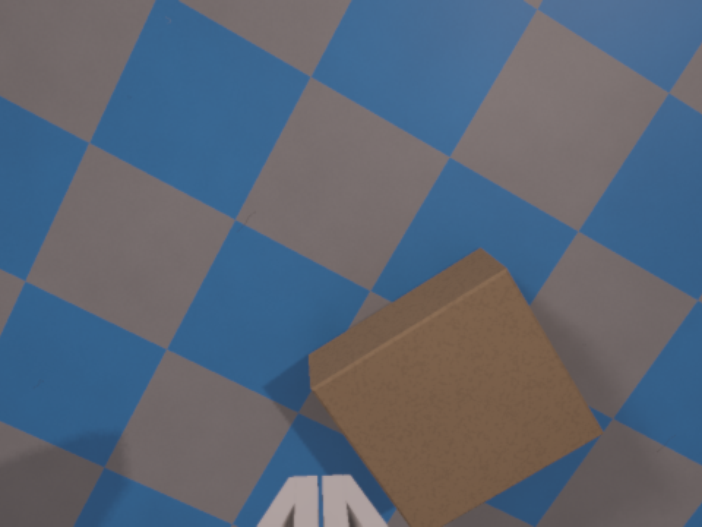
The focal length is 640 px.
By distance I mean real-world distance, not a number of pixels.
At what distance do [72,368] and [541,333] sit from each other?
0.447ft

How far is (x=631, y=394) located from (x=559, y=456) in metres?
0.04

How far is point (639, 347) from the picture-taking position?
20.4 cm

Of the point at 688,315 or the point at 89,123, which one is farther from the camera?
the point at 688,315

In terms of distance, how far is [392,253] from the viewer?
0.621 feet

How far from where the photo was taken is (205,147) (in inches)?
6.96

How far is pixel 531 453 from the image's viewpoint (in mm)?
181

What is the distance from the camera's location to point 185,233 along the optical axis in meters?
0.18

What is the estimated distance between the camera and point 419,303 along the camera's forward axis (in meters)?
0.18

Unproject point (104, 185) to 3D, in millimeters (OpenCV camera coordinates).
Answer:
(-69, -22, 177)

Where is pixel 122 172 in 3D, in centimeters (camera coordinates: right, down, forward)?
(-6.4, -2.6, 17.6)

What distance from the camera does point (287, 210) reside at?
7.21 inches

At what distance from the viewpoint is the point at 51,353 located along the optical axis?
0.615 feet

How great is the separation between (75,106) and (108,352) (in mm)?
72

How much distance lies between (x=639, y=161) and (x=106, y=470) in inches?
7.35
